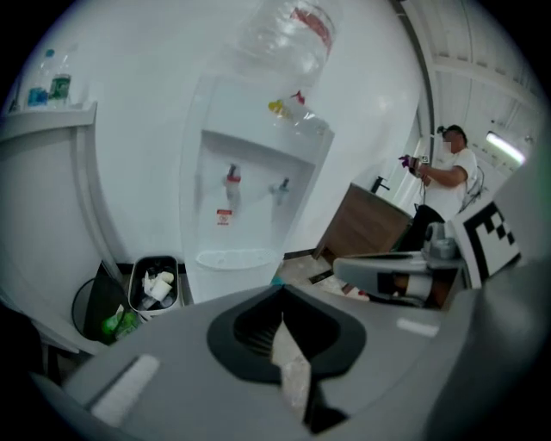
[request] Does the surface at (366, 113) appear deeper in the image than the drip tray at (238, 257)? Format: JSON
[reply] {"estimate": true}
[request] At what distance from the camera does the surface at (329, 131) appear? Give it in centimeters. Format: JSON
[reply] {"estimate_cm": 23.9}
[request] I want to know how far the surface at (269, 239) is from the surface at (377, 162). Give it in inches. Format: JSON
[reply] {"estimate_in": 43.0}
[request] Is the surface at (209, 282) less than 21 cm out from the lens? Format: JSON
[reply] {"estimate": false}
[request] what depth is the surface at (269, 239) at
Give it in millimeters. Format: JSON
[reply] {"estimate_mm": 377}
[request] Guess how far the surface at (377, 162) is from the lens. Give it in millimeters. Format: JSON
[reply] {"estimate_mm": 841}
